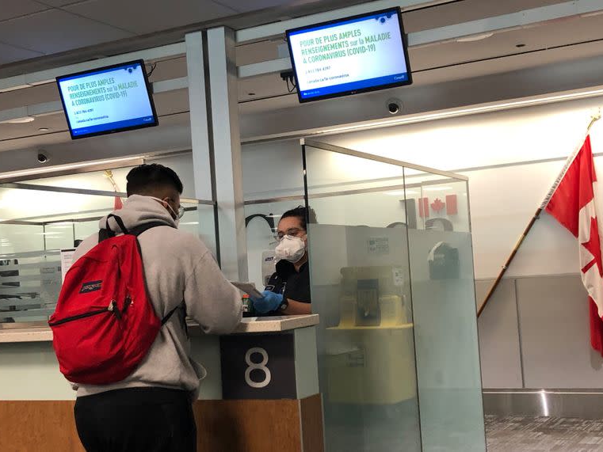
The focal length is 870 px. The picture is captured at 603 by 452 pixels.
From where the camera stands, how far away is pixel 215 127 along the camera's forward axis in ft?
15.4

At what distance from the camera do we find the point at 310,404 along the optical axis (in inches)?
108

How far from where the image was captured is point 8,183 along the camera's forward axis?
10.7 ft

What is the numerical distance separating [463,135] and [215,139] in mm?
3235

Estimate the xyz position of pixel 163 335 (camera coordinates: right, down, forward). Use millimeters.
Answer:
(-368, 292, 2317)

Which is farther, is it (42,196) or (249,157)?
(249,157)

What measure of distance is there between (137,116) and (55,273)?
2.10 m

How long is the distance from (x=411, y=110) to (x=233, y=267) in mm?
3228

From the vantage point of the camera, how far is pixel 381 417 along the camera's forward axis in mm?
3687

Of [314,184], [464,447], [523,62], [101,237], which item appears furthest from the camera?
[523,62]

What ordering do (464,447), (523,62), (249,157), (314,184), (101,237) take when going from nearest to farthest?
(101,237) < (314,184) < (464,447) < (523,62) < (249,157)

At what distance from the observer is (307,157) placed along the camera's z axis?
3.22 metres

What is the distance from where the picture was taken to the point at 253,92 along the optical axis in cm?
711

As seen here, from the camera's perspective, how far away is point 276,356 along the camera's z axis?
8.97 ft

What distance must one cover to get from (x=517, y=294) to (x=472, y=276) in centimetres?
203

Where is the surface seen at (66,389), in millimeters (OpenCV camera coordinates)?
(-839, 585, 3095)

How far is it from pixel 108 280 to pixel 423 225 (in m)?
2.39

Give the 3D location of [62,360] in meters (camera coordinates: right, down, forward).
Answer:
(-0.63, 0.35, 2.28)

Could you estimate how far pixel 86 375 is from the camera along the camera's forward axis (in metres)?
2.25

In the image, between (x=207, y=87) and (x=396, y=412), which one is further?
(x=207, y=87)

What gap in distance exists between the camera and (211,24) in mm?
4730

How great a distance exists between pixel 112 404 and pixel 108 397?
0.08ft

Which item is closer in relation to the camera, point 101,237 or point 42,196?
point 101,237
